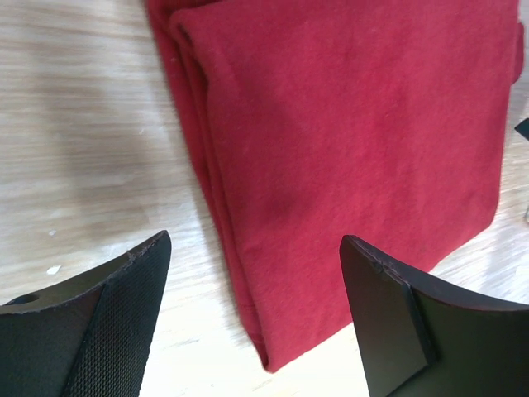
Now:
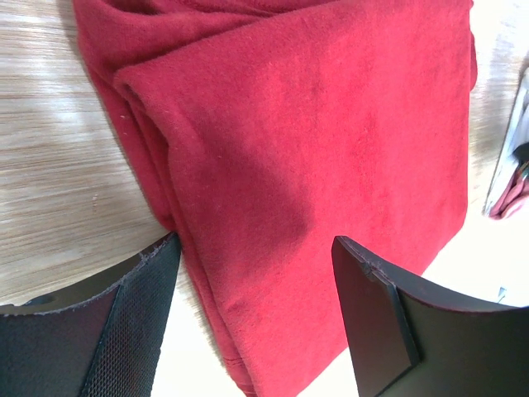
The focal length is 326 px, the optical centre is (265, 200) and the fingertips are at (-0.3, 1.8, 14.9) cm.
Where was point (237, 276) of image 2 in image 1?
[257, 220]
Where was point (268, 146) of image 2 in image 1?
[297, 99]
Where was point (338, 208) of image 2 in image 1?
[360, 176]
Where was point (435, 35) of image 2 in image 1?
[479, 18]
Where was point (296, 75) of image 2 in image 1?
[330, 38]
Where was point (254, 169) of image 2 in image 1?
[282, 118]
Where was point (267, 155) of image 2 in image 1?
[295, 107]
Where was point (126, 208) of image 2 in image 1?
[166, 147]
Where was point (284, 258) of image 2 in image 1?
[303, 214]
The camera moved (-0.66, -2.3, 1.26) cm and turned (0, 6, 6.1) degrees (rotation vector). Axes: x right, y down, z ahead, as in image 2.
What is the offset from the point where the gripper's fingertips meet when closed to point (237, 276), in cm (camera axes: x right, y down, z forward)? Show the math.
Match in image 1: (257, 220)
Lens distortion: small
Without the rotation = (257, 220) rotated by (0, -6, -6.1) degrees = (225, 223)
Parallax in y = 223 - 276 = -53 px
Pixels from centre = 223 - 200 = 23 px
Depth = (focal length * move down - pixels from centre * move ahead) / parallax = (326 * (-2.3) - 23 * 1.26) / (-53) = (-749.8 - 28.98) / (-53) = -778.78 / (-53) = 14.7 cm
Right of the camera = (x - centre x) * depth / focal length = (237 - 265) * 14.7 / 326 = -1.3 cm
Down from the camera = (y - centre y) * depth / focal length = (276 - 200) * 14.7 / 326 = 3.4 cm
Offset = (right, down, depth) - fingertips = (-1.3, 3.4, 14.7) - (-0.3, 1.8, 14.9) = (-1.0, 1.6, -0.2) cm
Between the fingers? yes
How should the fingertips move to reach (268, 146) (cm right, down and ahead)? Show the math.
Match in image 1: (297, 99)
Lens distortion: small
Without the rotation = (297, 99) rotated by (0, -6, -6.1) degrees = (252, 98)
Parallax in y = 98 - 146 = -48 px
Pixels from centre = 98 - 200 = -102 px
Depth = (focal length * move down - pixels from centre * move ahead) / parallax = (326 * (-2.3) - (-102) * 1.26) / (-48) = (-749.8 - (-128.52)) / (-48) = -621.28 / (-48) = 12.9 cm
Right of the camera = (x - centre x) * depth / focal length = (268 - 265) * 12.9 / 326 = 0.1 cm
Down from the camera = (y - centre y) * depth / focal length = (146 - 200) * 12.9 / 326 = -2.1 cm
Offset = (right, down, depth) - fingertips = (0.1, -2.1, 12.9) - (-0.3, 1.8, 14.9) = (0.4, -3.9, -2.0) cm
Between the fingers? no
